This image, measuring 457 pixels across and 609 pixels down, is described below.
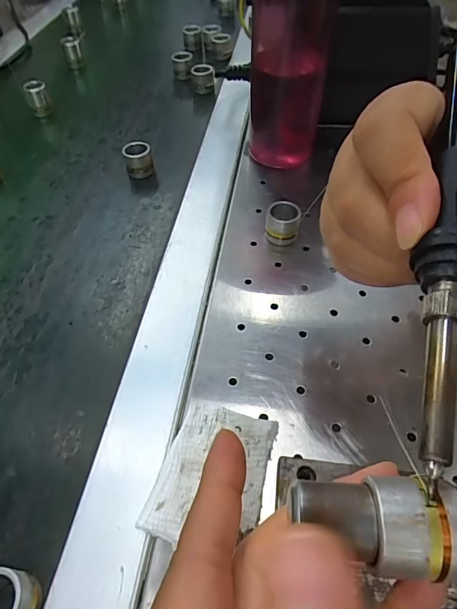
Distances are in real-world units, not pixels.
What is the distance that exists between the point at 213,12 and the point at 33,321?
0.904 meters

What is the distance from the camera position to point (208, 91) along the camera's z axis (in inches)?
19.18

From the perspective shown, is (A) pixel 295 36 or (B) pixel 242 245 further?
(A) pixel 295 36

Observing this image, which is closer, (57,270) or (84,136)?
(57,270)

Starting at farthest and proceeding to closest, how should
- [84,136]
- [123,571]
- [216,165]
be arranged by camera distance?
[84,136], [216,165], [123,571]

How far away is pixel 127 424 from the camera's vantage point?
8.82 inches

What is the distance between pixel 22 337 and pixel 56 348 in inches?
1.09

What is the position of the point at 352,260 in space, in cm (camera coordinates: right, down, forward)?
(5.0, -1.8, 16.7)

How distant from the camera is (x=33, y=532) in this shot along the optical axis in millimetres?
200

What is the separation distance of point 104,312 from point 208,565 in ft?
0.624

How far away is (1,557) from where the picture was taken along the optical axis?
19.3 centimetres

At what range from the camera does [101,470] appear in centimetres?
21.1

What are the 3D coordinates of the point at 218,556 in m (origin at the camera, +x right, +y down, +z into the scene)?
(-0.003, 0.075, 0.122)

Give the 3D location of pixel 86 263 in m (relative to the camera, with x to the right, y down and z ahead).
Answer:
(-0.107, -0.031, 0.312)

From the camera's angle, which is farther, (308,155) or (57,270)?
(308,155)

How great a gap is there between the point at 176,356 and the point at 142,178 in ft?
0.643

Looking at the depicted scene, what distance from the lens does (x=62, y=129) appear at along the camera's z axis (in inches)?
17.89

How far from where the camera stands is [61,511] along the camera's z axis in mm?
206

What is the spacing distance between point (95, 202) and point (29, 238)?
0.203 ft

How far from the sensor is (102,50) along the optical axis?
665 millimetres

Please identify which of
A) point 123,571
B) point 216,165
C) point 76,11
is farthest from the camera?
point 76,11

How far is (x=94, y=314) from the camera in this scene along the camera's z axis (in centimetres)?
27.7

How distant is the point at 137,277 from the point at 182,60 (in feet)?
1.183
